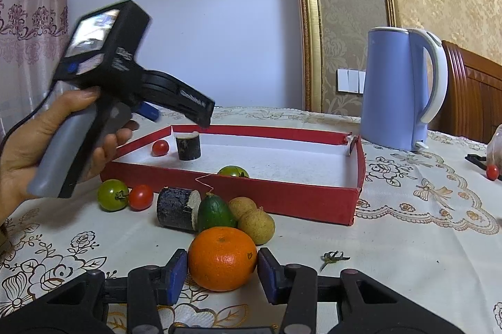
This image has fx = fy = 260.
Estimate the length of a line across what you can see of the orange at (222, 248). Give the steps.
Physical size ≈ 3.6 cm
Opposite edges: (222, 226), (222, 291)
Size in the image = 291 - 226 = 65 px
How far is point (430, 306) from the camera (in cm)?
11.3
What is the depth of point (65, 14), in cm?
101.8
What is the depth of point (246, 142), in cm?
41.0
